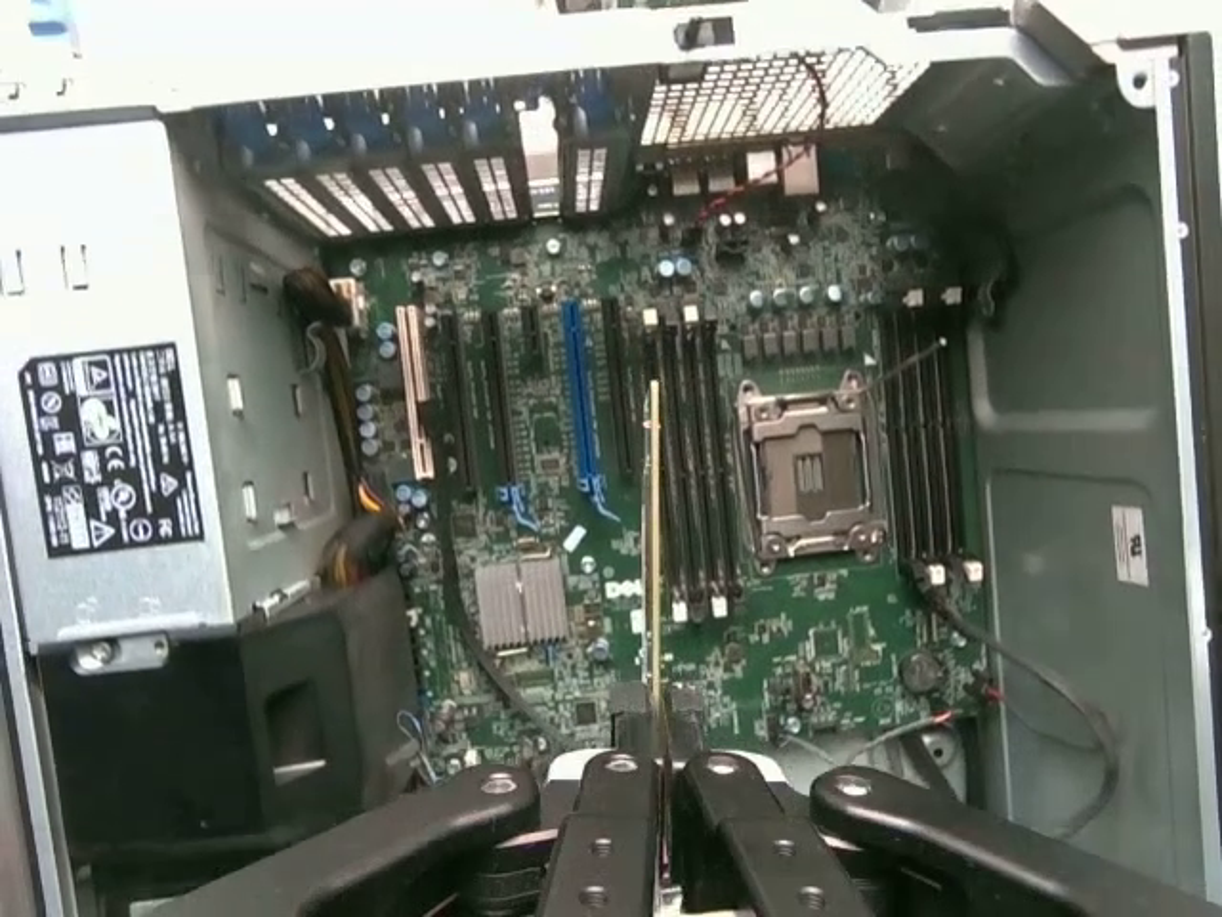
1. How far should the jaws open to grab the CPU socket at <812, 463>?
2.8in.
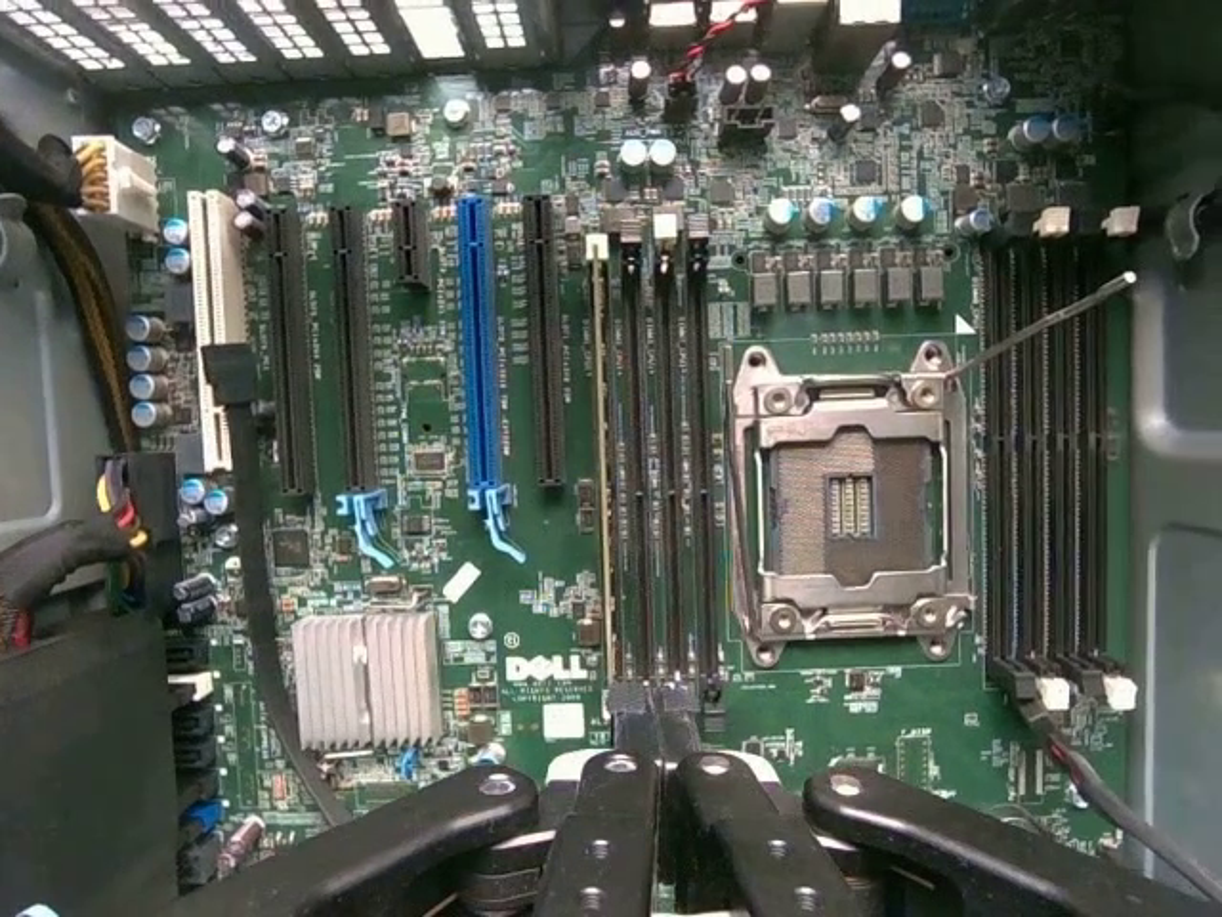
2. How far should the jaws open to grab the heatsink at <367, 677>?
1.8in.
